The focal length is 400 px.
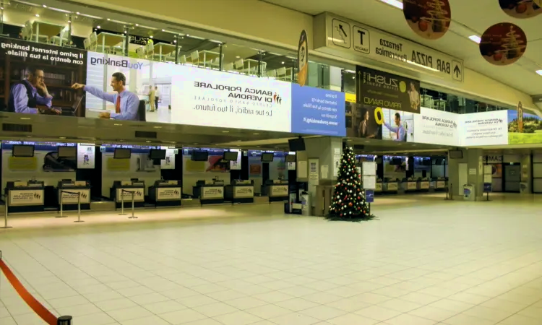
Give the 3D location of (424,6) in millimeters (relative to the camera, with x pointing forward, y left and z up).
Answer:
(4023, -1536, 1565)

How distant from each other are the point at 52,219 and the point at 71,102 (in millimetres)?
5692

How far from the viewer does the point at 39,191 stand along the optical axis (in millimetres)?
14375

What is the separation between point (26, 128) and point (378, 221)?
10.8 meters

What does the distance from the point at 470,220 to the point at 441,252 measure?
18.6ft

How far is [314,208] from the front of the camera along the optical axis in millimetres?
13508

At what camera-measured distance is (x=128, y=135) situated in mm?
16359

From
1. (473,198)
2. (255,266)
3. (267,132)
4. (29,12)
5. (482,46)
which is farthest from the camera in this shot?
(473,198)

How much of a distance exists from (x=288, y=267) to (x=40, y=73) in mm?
6408

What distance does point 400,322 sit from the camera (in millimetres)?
3633

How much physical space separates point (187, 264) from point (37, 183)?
1115 cm

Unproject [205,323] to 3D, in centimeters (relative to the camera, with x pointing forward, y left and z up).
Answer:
(363, 59, -146)

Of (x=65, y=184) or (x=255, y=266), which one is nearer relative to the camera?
(x=255, y=266)

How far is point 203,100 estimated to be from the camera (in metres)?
10.0

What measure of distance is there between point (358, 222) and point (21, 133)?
12.1 metres

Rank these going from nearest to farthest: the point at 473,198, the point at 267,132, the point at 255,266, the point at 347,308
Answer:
the point at 347,308 → the point at 255,266 → the point at 267,132 → the point at 473,198

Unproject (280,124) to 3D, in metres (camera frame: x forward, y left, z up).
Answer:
(11.61, -0.28, 1.10)

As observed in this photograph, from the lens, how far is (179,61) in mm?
10109

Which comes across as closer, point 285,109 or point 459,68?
point 459,68

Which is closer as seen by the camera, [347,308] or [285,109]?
[347,308]

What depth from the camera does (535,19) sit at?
21.1 ft

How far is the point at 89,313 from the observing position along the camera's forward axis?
393 cm

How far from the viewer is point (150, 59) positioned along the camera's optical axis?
9.55 m
